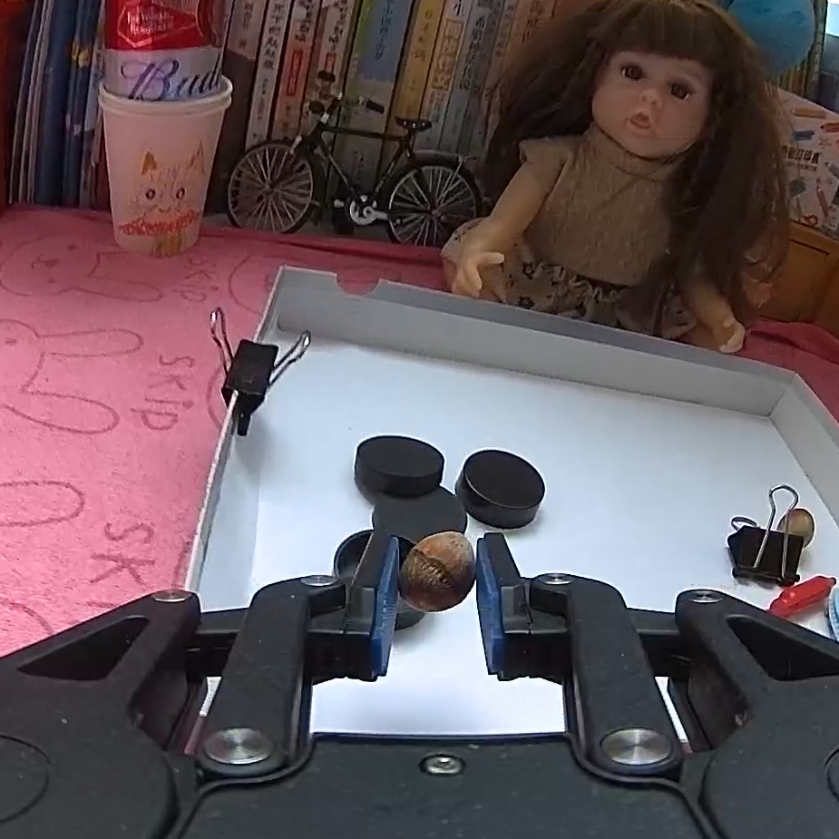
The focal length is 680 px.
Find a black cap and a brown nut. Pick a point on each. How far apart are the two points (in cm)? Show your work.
Black cap: pixel (499, 488), depth ≈ 25.9 cm
Brown nut: pixel (438, 574), depth ≈ 14.3 cm
Difference across the image ≈ 2.3 cm
Depth difference = 25.9 - 14.3 = 11.6 cm
Total distance = √(difference across the image² + depth difference²) = √(2.3² + 11.6²) = 11.8 cm
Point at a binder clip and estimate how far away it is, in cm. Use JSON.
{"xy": [765, 553], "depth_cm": 26.8}
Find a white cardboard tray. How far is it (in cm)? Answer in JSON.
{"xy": [650, 439], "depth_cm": 33.6}
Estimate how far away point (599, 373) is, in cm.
36.2
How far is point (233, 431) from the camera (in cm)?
23.5
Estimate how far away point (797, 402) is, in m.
0.37
